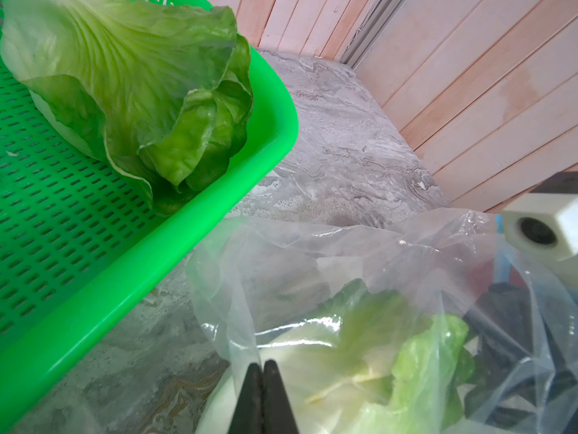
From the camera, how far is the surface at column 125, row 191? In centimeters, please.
19.6
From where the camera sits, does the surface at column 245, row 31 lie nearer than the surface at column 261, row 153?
No
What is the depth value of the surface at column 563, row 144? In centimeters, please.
49.1
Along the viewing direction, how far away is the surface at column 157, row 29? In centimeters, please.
15.1
